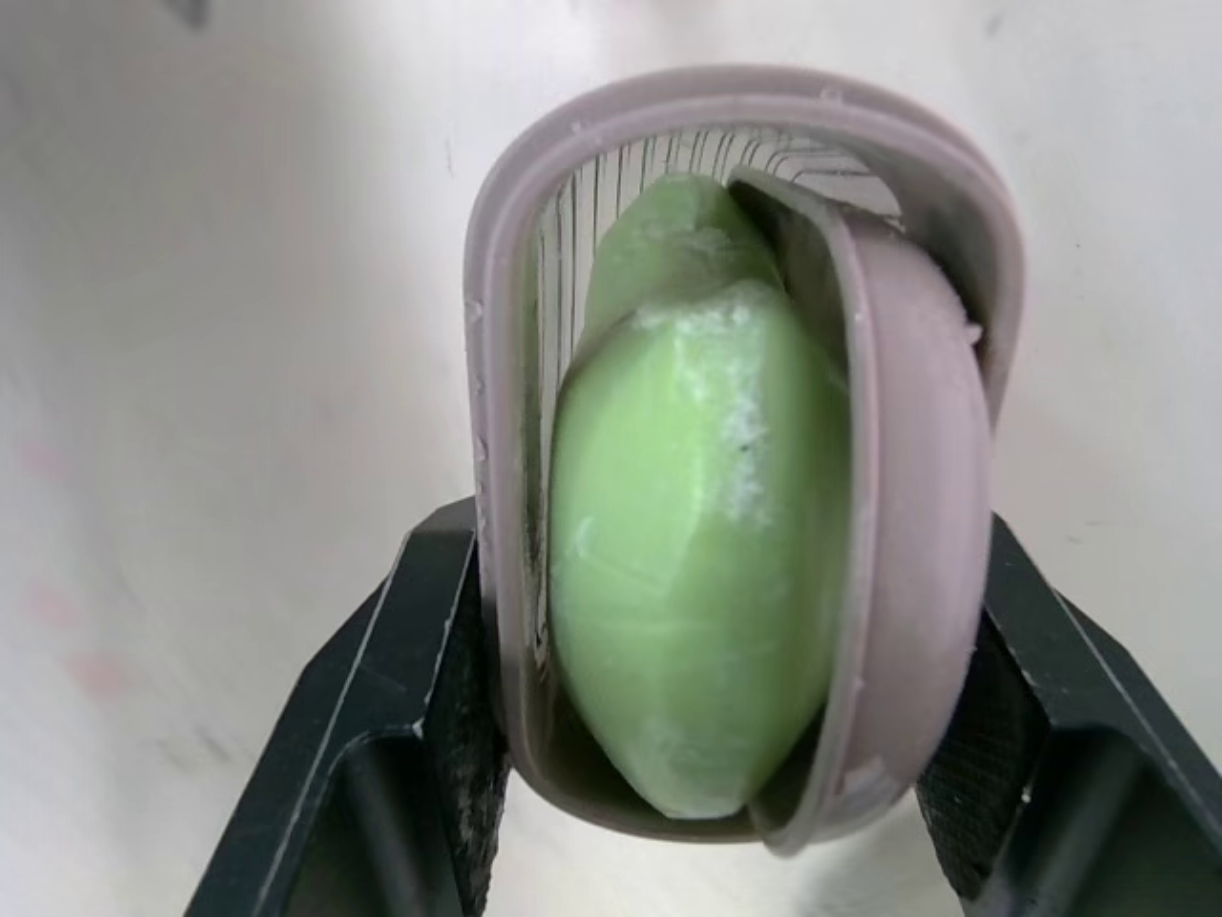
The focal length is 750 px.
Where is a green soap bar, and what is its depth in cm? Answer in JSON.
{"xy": [695, 554], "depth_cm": 5.5}
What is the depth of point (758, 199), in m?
0.072
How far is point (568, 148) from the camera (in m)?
0.062
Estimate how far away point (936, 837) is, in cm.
7.2
